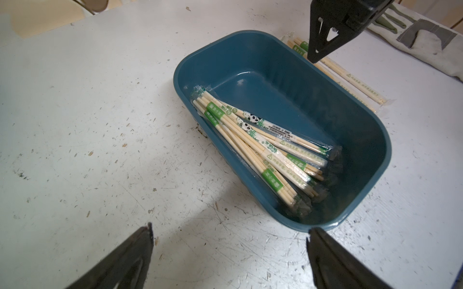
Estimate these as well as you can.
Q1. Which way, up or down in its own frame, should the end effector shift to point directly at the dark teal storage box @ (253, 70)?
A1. Up

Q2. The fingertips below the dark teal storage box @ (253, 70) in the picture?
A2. Yes

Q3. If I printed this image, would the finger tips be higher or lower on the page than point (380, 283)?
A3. Higher

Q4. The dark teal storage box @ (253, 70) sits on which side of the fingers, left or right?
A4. Right

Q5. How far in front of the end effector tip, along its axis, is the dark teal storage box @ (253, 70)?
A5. 26.3 cm

